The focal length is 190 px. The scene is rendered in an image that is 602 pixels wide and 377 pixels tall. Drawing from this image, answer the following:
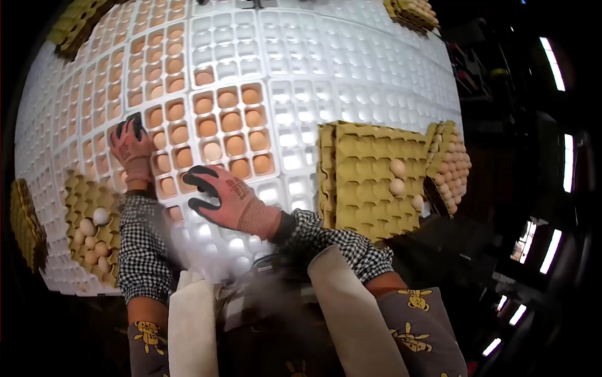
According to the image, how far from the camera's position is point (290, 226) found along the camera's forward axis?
310mm

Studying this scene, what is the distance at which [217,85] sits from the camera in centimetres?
36.6

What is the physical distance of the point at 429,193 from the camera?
59.7 centimetres

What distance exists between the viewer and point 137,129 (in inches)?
11.53

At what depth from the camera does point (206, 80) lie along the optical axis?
0.360 meters

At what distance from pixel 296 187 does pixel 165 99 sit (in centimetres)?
41.5

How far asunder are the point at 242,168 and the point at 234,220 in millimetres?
205

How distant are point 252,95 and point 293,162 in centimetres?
20.6

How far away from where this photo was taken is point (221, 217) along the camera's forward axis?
0.893 feet

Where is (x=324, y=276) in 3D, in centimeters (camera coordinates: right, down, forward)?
(3.0, 9.6, 19.4)

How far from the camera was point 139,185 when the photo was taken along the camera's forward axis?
296mm

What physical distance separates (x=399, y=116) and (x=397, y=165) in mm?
271

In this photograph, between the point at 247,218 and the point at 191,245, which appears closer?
the point at 247,218

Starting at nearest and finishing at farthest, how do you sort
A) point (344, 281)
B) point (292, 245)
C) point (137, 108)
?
point (344, 281) < point (292, 245) < point (137, 108)

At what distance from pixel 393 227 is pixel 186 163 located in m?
0.540

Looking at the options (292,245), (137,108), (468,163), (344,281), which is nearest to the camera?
(344,281)

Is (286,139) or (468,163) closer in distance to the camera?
(286,139)

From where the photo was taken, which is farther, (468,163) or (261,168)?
(468,163)

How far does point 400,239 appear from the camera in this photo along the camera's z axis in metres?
1.807

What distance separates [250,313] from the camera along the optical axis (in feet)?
0.629

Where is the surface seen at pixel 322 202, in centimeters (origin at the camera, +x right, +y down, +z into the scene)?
(6.1, 3.3, 46.4)

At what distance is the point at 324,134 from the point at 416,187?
29.8cm

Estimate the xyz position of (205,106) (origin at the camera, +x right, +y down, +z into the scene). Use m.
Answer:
(-0.216, -0.192, 0.387)
